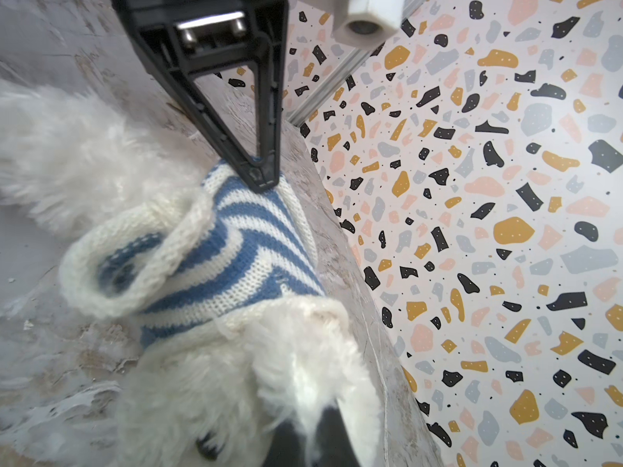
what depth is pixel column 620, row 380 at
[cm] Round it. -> 45 centimetres
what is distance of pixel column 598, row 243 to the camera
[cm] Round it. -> 48 centimetres
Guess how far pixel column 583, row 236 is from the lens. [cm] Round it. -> 49 centimetres
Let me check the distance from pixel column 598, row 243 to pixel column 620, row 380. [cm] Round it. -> 22 centimetres
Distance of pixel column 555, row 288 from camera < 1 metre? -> yep
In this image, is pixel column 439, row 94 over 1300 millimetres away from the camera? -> nope
